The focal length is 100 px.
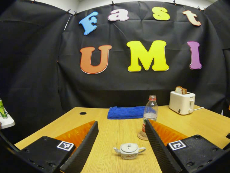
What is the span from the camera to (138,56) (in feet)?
2.43

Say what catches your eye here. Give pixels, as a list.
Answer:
- wooden table (111,159)

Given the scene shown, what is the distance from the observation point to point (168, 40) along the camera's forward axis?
0.67m

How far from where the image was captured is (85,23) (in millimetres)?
844

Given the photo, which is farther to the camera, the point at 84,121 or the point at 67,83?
the point at 67,83

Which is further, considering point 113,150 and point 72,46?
point 72,46

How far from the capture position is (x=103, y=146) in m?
0.33

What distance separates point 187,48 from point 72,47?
110.4 centimetres

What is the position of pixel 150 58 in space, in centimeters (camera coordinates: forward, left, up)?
(71.8, -28.6, 25.6)

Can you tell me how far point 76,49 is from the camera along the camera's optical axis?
848mm

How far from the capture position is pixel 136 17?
0.72 meters

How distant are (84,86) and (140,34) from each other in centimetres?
72.5

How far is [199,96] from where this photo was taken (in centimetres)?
62.1

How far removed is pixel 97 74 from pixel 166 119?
656 millimetres

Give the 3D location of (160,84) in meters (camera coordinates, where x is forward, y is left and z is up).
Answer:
(0.715, -0.369, 0.011)

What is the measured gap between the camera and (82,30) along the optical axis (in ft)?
2.81

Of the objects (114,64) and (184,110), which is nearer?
(184,110)

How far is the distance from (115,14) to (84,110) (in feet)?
3.70
